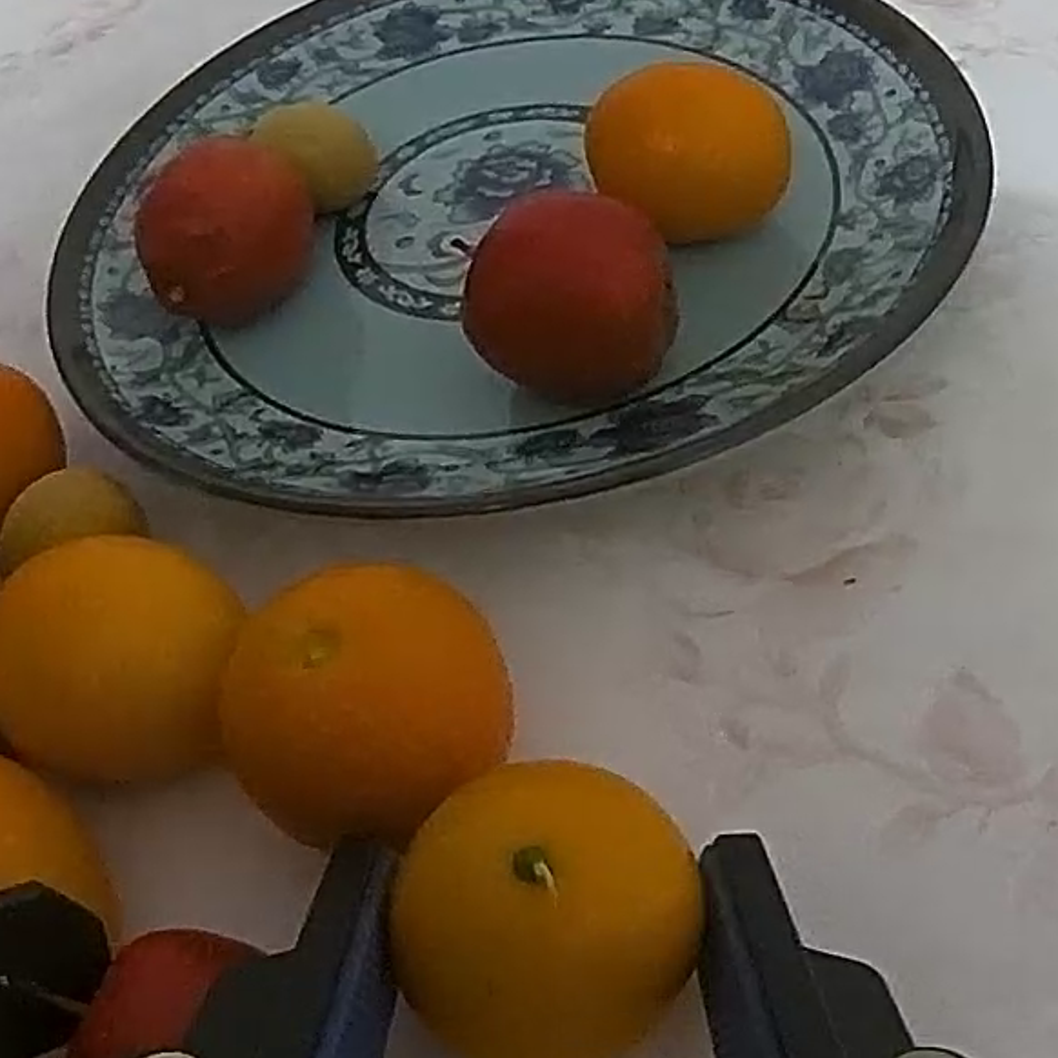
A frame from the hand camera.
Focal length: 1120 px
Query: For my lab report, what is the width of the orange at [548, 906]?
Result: approx. 2.9 centimeters
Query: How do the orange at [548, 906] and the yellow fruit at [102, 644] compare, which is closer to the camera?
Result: the orange
